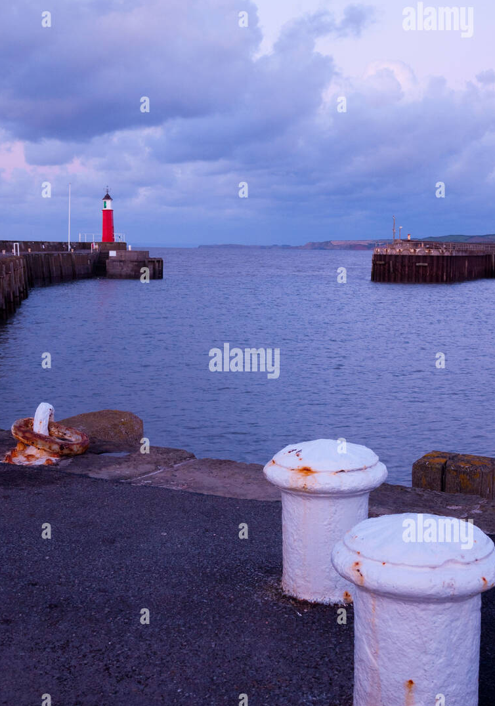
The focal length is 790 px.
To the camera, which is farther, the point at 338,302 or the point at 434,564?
the point at 338,302

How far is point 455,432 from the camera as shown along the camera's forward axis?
16953mm

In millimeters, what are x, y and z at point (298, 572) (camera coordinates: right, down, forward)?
(268, 1157, 4089)

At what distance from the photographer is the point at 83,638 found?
3684mm

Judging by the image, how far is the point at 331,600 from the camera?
4056 mm

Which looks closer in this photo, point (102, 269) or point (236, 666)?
point (236, 666)

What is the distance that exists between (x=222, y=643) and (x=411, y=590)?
4.03 ft

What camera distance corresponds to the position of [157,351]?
3159 cm

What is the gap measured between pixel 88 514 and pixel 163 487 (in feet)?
2.75

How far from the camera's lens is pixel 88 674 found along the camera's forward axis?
3.35m

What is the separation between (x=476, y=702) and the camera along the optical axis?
2941 mm

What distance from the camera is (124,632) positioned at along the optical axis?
3.76 metres

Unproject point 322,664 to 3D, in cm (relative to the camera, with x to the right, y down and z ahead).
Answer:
(33, 139, 344)

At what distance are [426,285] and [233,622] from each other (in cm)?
7866

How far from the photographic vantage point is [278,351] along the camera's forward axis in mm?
32517

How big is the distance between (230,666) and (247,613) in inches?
21.1

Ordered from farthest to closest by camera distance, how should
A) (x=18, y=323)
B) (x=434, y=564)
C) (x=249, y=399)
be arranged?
(x=18, y=323) → (x=249, y=399) → (x=434, y=564)

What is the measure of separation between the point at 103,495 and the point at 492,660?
133 inches

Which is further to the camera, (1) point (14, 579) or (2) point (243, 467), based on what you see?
(2) point (243, 467)

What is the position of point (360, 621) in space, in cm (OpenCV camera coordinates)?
(44, 104, 300)

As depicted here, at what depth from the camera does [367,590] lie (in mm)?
2910

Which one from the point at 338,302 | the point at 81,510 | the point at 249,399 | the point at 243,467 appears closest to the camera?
the point at 81,510

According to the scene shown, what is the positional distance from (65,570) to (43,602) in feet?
1.48
